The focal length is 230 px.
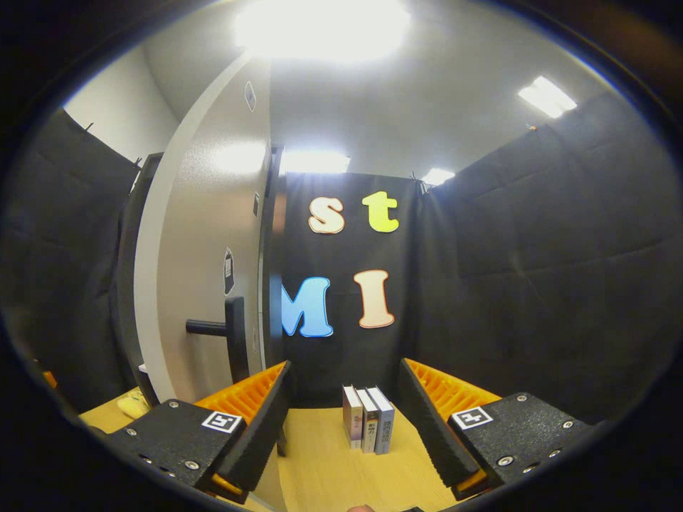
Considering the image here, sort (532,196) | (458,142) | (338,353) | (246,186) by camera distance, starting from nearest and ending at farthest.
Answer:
(246,186)
(532,196)
(338,353)
(458,142)

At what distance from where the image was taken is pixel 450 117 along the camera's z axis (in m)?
1.50

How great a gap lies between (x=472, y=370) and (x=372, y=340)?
17.48 inches

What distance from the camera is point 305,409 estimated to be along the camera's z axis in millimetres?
722

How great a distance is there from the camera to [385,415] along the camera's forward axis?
0.41 meters

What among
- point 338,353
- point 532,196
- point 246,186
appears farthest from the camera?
point 338,353

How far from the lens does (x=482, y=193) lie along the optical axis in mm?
732

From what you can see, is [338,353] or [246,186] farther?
[338,353]

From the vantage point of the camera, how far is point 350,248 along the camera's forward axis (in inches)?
39.70

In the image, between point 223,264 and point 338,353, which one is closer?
point 223,264

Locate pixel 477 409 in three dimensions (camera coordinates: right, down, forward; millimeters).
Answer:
(56, 72, 59)

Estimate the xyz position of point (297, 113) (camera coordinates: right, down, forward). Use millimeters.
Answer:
(-408, -1472, 1644)

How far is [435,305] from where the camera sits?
0.90 m

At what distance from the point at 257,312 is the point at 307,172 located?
98.7 cm

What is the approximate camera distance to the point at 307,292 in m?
0.93

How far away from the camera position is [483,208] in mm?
729

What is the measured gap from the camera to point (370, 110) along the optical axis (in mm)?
1587

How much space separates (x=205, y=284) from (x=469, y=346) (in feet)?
2.80

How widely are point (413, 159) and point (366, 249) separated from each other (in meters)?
1.88

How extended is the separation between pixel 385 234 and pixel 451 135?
1675mm

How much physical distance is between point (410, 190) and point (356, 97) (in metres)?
1.16

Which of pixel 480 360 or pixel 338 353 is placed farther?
pixel 338 353

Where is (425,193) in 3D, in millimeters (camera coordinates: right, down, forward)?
(445, -384, 1109)
